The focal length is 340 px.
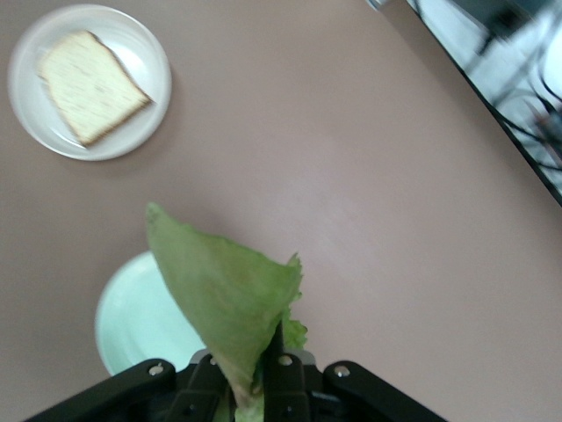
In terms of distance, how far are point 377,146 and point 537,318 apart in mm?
316

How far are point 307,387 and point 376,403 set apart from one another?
0.022m

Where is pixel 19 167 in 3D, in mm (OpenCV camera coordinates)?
(-351, -60, 448)

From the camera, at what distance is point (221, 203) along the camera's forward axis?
45.1cm

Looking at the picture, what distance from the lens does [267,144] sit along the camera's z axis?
0.455 m

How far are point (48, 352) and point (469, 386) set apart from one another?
556mm

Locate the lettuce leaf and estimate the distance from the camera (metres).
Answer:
(224, 300), 0.125 metres

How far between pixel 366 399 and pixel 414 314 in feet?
1.287

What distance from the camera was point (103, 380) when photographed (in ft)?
1.445

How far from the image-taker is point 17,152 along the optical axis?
0.449 metres

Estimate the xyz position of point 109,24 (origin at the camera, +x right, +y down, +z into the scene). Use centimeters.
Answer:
(-22.7, -24.6, 44.0)

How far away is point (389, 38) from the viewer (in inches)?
18.22

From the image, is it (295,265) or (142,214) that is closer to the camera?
(295,265)

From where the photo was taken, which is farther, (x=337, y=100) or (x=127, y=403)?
(x=337, y=100)

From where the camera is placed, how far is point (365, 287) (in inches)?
17.70

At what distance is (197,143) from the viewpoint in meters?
0.453

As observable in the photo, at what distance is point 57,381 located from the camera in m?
0.439

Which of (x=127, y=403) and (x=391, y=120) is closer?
(x=127, y=403)
